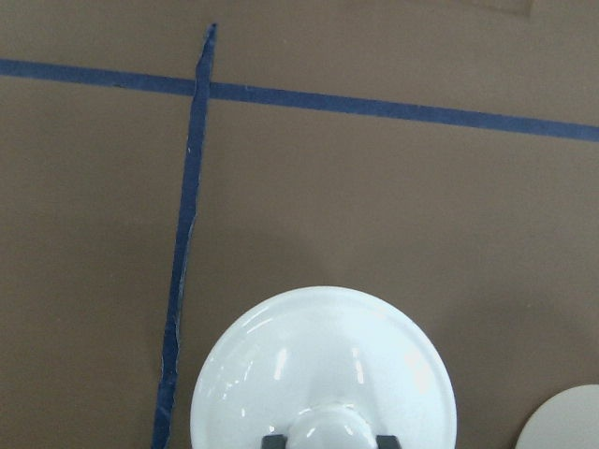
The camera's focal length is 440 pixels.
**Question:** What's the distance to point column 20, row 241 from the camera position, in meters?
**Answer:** 0.235 m

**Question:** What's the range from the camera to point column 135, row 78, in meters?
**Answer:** 0.248 m

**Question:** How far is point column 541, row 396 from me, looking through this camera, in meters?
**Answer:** 0.243 m

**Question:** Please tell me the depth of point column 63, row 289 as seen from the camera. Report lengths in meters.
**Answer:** 0.233 m

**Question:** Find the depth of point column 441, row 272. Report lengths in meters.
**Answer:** 0.246 m

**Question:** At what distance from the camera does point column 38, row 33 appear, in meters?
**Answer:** 0.247 m

